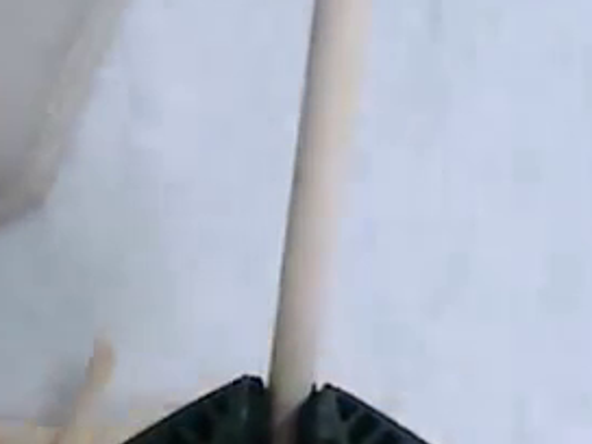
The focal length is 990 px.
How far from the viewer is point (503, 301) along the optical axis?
8.37 inches

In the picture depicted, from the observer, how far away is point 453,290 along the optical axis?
0.697ft

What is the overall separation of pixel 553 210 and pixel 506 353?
0.033 metres

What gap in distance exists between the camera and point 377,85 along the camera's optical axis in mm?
213

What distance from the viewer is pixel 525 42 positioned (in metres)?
0.214

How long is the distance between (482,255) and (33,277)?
0.096 meters

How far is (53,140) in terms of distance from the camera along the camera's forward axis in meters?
0.211

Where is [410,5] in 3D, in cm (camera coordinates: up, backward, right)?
(4.7, -21.4, 2.5)

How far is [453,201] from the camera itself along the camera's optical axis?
213 mm

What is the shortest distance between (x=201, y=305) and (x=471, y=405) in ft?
0.202

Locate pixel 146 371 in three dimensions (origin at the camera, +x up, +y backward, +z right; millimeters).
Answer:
(-31, -207, -31)

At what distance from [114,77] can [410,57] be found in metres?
0.064

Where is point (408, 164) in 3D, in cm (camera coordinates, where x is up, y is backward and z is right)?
(1.2, -21.3, 2.4)

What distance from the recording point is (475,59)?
0.214 metres

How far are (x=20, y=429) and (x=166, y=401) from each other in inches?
1.18

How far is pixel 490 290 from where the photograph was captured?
0.697 feet

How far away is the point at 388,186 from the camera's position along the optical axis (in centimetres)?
21.3

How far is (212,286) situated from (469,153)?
0.204 ft
